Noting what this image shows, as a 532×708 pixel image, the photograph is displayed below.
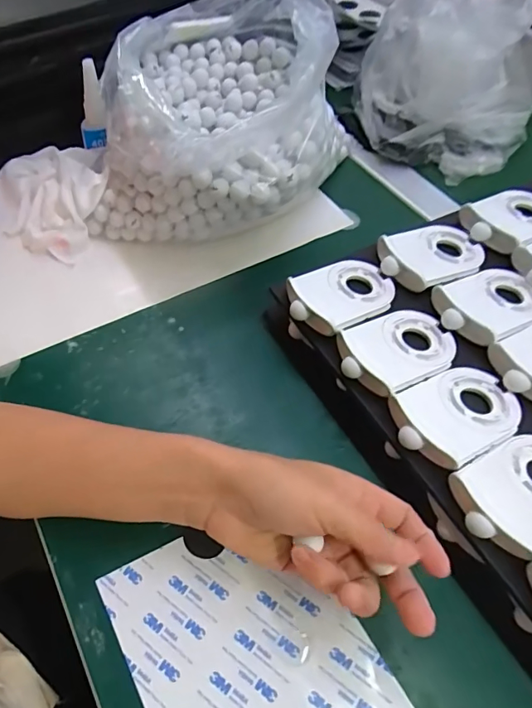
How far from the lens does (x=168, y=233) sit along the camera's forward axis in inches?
17.69

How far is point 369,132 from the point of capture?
1.935 feet

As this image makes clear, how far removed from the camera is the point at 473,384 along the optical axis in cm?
36.5

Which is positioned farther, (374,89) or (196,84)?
(374,89)

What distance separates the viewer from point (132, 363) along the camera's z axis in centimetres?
38.0

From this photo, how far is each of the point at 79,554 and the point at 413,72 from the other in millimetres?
575

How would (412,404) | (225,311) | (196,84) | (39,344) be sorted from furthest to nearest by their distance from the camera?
(196,84), (225,311), (39,344), (412,404)

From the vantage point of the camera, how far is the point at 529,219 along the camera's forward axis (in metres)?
0.481

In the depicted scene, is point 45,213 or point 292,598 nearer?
point 292,598

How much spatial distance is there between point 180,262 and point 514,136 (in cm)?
39.9

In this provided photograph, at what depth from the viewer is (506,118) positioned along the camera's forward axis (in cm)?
59.8

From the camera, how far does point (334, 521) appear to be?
247 mm

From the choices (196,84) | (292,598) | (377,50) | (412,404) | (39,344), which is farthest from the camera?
(377,50)

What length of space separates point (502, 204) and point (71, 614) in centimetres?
49.2

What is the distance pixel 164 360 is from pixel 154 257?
122mm

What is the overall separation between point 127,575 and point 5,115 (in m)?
0.460

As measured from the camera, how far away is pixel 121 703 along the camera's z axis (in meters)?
0.239

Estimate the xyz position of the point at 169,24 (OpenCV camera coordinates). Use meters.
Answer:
(-0.105, -0.328, 0.487)

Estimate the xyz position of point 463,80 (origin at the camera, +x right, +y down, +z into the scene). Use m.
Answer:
(0.198, -0.291, 0.597)

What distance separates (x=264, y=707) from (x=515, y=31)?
591 mm

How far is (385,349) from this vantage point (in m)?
0.369

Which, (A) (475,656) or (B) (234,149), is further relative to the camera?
(B) (234,149)

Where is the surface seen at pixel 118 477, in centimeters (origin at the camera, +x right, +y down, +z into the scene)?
(-9.0, 7.5, 26.0)
